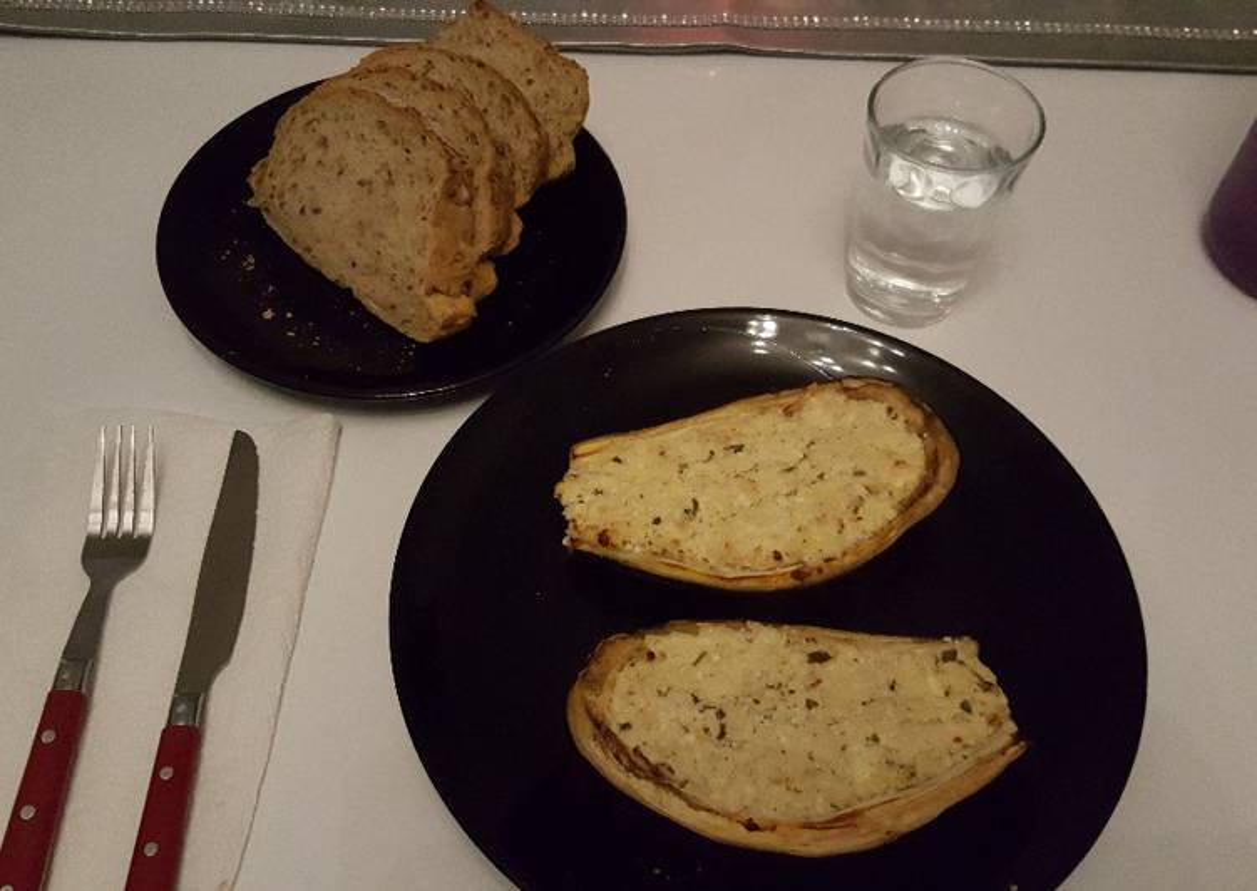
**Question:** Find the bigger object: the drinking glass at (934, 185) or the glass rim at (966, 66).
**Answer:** The drinking glass

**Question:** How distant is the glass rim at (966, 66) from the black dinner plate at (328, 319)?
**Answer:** About 28.5 centimetres

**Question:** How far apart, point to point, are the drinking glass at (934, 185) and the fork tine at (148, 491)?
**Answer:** About 32.9 centimetres

